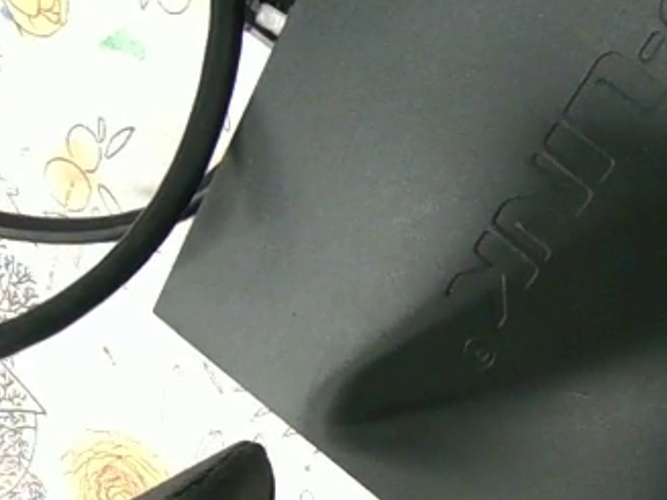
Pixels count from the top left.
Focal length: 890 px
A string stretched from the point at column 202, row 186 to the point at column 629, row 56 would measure 74 mm.
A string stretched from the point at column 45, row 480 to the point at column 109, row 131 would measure 95 mm.
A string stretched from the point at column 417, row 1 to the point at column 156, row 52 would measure 75 mm.
